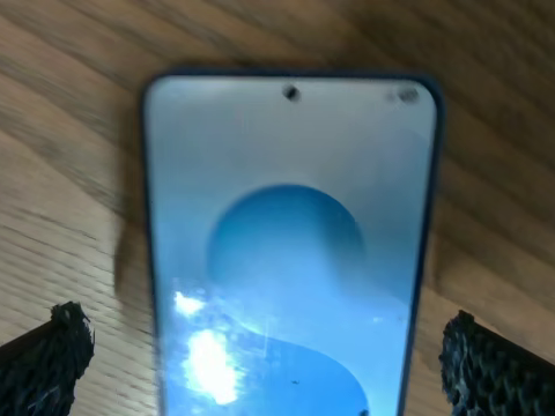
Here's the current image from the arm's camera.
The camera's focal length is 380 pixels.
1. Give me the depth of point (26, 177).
Maybe 10.2 cm.
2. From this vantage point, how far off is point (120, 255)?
10.9 cm from the camera.
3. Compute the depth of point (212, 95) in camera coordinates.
Maybe 9.4 cm.
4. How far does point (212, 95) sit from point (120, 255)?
It comes to 5.4 cm.
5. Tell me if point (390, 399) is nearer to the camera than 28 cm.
yes
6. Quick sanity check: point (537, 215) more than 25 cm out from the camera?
no
